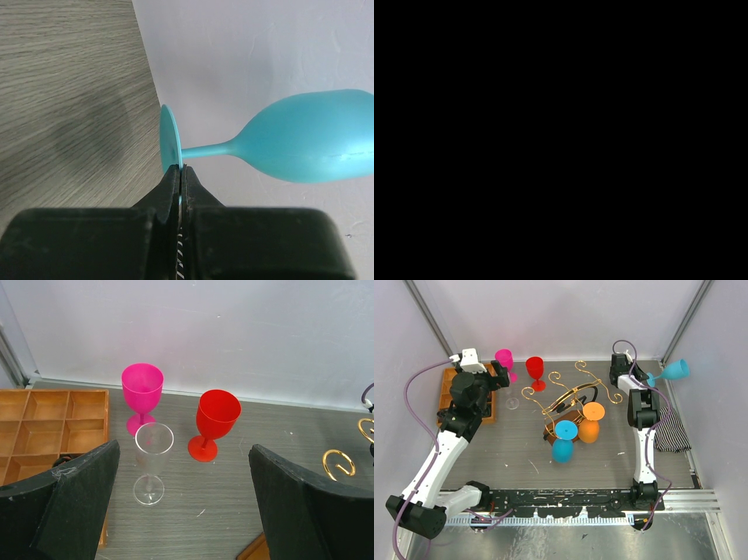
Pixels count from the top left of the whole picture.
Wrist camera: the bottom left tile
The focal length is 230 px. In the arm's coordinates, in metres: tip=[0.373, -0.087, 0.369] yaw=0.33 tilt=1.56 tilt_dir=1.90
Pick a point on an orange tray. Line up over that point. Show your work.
Orange tray: pixel (53, 420)
Going straight down, the gripper lands at: (151, 547)
Gap right in the image: about -0.238 m
Gap up in the image: about 0.227 m
Image right, in the arm's axes = (cos(yaw), sin(yaw)) = (cos(0.33), sin(0.33)) = (0.946, 0.324)
Image up, in the arm's axes = (-sin(yaw), cos(yaw)) = (-0.324, 0.946)
Move = gap right * image right + gap up * image up = -0.238 * (0.946, 0.324) + 0.227 * (-0.324, 0.946) = (-0.299, 0.138) m
Goal = tip + move = (0.373, -0.087) + (-0.299, 0.138) = (0.074, 0.051) m
Distance to move = sqrt((-0.299)^2 + 0.138^2) = 0.329 m
Lined up already (within 0.02 m)? 0.329 >= 0.02, so no
